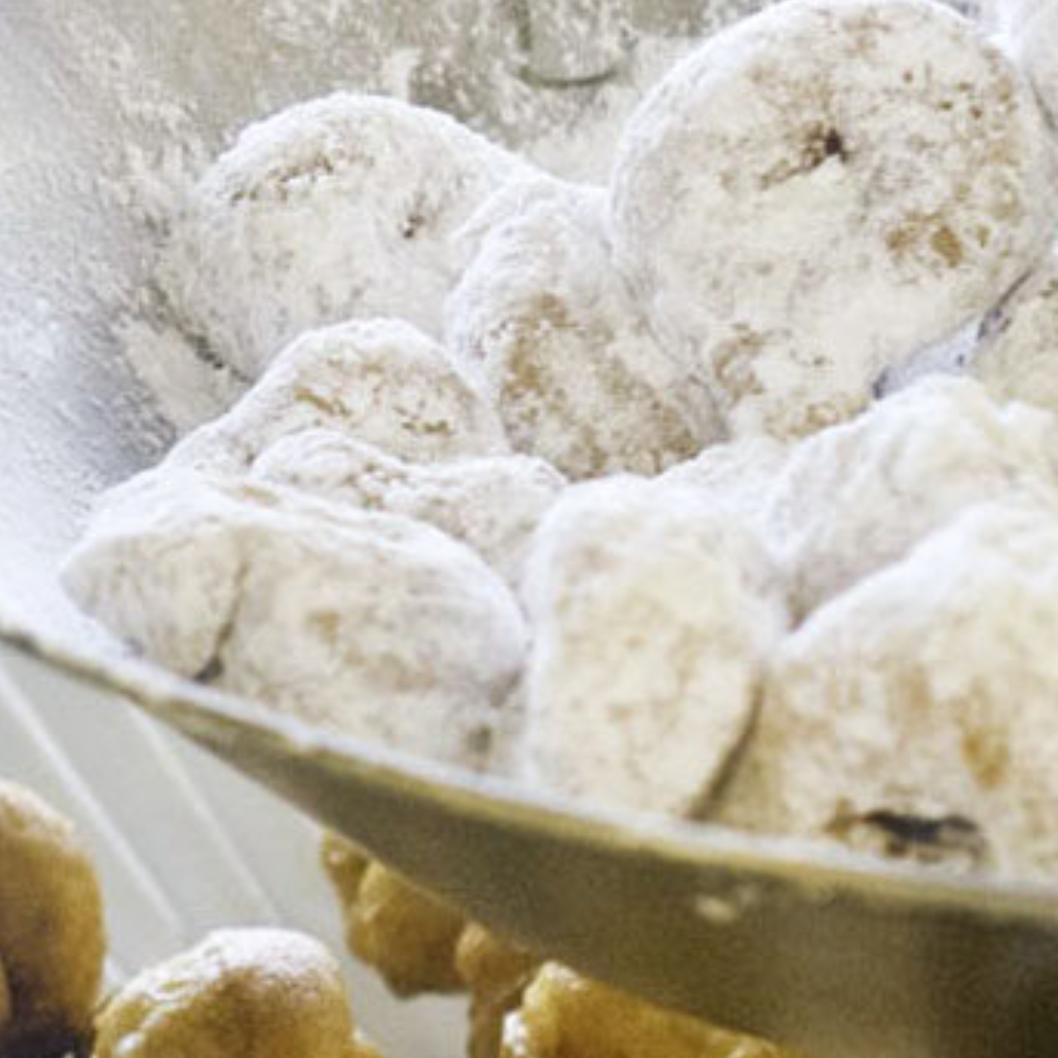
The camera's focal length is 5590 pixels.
the spot at pixel x=1056, y=242 ↔ the mini doughnut near x=306, y=606 distance: 6.4 in
the spot at pixel x=202, y=368 ↔ the spot at pixel x=667, y=723 distance: 7.4 in
measured depth of the spot at pixel x=667, y=723: 29.9 in
d_depth(the spot at pixel x=202, y=368, the mini doughnut near x=306, y=606): 5.8 in
deeper object, the spot at pixel x=1056, y=242 vs the spot at pixel x=229, y=985: the spot at pixel x=229, y=985
